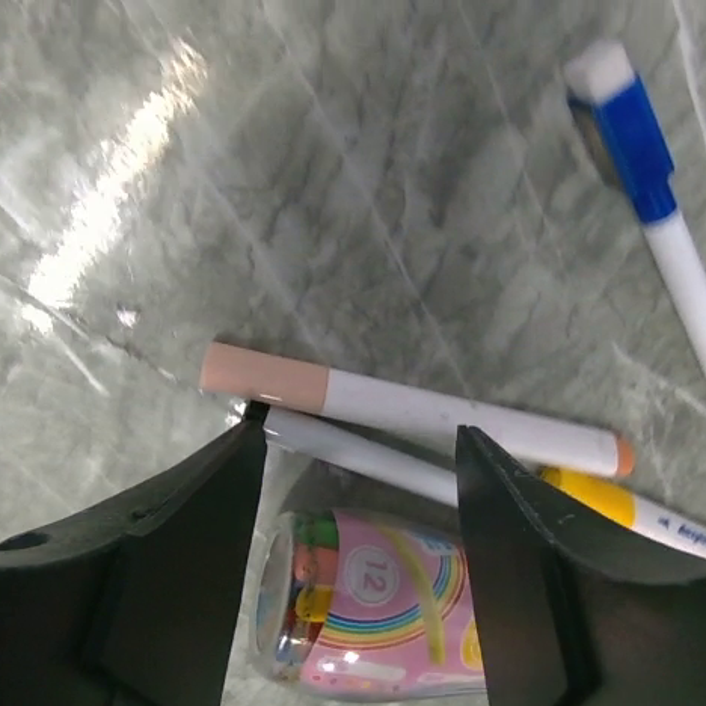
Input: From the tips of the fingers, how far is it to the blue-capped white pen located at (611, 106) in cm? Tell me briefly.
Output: About 9.3 cm straight-line.
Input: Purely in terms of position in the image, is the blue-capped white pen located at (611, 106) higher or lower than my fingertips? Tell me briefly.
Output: In the image, the blue-capped white pen located at (611, 106) appears higher than the fingertips.
